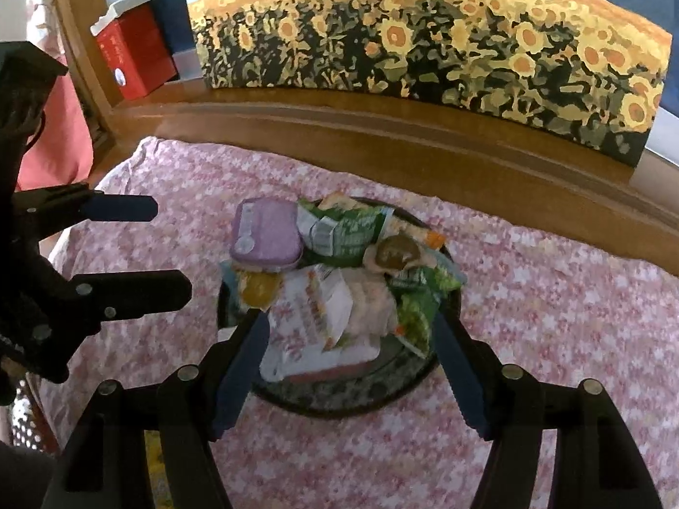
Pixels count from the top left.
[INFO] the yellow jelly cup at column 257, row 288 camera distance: 189 millimetres
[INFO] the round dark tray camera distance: 163 millimetres
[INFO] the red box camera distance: 371 millimetres
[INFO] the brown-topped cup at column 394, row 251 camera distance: 176 millimetres
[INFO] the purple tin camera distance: 191 millimetres
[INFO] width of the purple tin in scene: 47 millimetres
